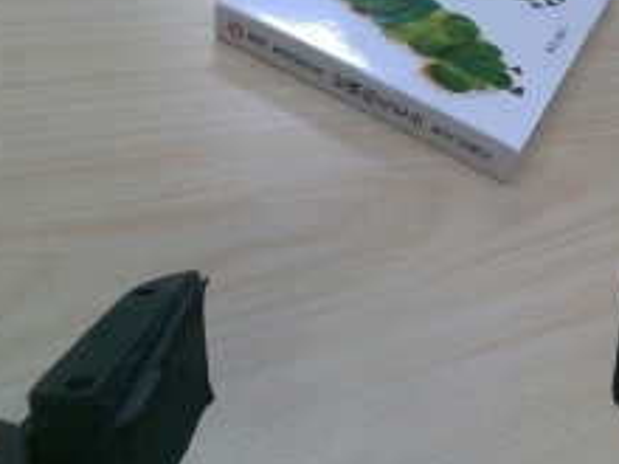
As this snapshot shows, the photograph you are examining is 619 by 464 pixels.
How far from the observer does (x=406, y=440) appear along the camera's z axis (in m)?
0.15

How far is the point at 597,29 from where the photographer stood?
0.30m

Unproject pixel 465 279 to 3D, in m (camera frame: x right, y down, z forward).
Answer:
(0.049, 0.015, 0.188)

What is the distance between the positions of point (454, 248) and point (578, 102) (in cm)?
11.1

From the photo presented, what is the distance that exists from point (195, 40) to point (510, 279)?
151 mm

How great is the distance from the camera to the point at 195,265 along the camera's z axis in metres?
0.18

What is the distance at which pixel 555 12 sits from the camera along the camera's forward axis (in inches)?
10.90

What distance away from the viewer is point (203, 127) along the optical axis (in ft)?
0.70

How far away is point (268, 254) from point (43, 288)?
0.06 m

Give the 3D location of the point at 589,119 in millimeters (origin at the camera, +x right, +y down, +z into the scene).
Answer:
(118, -47, 252)

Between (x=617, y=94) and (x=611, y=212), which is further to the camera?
(x=617, y=94)

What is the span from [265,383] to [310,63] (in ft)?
0.42

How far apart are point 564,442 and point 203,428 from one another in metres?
0.10

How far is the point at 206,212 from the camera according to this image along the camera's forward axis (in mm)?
191

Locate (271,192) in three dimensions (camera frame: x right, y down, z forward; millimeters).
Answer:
(-12, -12, 200)

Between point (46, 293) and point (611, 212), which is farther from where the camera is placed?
point (611, 212)

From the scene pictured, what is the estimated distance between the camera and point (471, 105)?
8.68 inches

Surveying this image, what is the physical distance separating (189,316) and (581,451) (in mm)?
121

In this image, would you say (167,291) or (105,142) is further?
(105,142)

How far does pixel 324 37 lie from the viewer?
9.15 inches

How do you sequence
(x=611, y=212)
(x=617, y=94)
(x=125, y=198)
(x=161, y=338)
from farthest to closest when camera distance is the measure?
(x=617, y=94) > (x=611, y=212) > (x=125, y=198) > (x=161, y=338)

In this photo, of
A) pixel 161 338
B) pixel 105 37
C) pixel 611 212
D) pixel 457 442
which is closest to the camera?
pixel 161 338

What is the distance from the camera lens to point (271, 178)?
20.4 centimetres
